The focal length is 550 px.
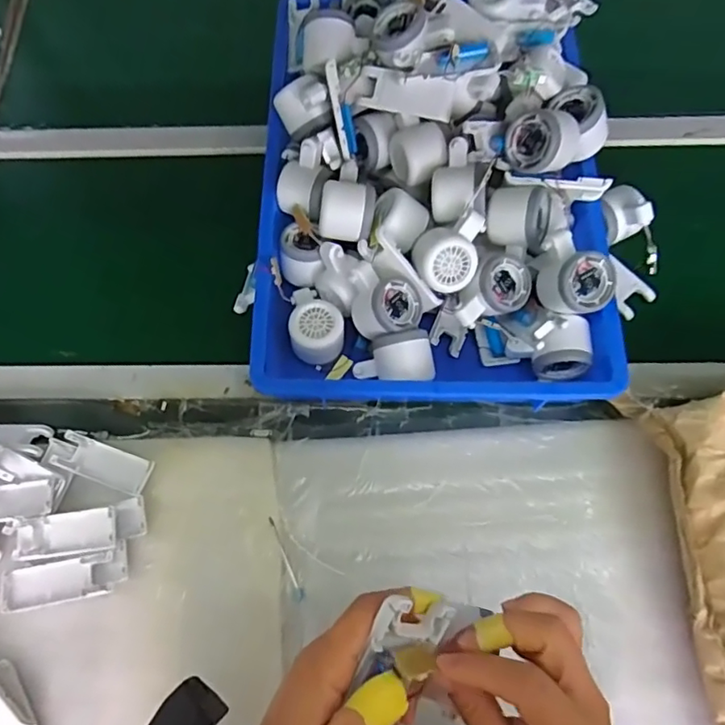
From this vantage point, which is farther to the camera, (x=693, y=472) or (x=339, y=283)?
(x=339, y=283)

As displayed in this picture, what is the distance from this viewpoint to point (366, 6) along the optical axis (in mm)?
692

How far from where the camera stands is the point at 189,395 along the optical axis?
0.597 metres

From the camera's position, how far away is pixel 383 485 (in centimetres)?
56.0

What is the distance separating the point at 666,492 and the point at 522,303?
226mm

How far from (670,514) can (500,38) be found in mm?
511

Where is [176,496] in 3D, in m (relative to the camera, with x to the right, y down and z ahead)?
(-0.191, 0.137, 0.541)

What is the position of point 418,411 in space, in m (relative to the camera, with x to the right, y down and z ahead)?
(0.059, 0.055, 0.594)

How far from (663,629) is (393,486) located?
0.895ft

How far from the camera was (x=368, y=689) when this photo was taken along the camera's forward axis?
0.258m

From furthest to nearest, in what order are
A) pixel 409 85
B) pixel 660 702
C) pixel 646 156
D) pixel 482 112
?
pixel 646 156 → pixel 482 112 → pixel 409 85 → pixel 660 702

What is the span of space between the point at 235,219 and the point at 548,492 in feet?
1.837

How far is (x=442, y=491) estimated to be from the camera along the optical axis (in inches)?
21.82

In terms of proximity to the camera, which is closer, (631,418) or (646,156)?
(631,418)

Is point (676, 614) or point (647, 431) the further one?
point (647, 431)

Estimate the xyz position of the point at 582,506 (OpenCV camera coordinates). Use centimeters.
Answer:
(21.8, 14.4, 54.7)

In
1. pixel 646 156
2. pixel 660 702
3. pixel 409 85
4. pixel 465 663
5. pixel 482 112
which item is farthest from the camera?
pixel 646 156

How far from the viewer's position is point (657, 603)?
501mm

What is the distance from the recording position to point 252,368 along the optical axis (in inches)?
21.15

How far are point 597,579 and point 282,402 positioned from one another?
1.180 ft

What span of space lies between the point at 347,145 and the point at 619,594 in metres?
0.532

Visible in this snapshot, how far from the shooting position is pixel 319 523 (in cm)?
54.4

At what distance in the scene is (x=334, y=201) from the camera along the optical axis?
0.575 metres
